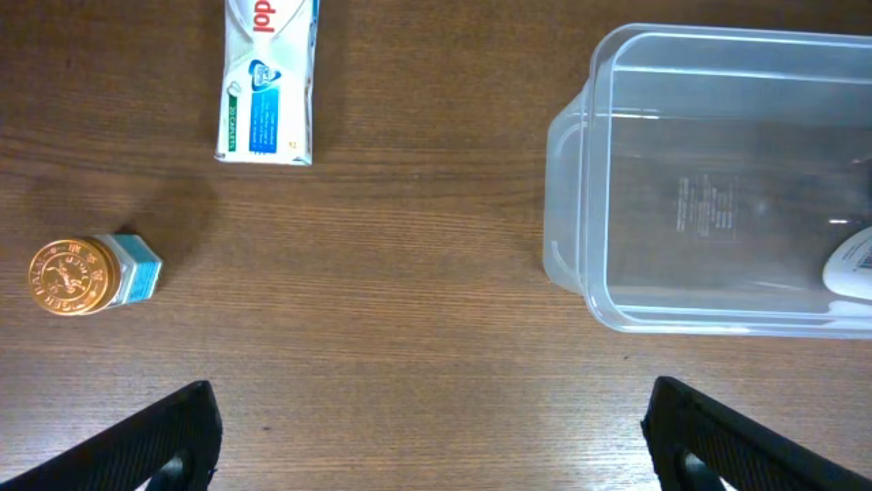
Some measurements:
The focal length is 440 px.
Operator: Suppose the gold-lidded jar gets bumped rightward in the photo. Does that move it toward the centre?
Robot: yes
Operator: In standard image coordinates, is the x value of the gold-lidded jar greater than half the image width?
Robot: no
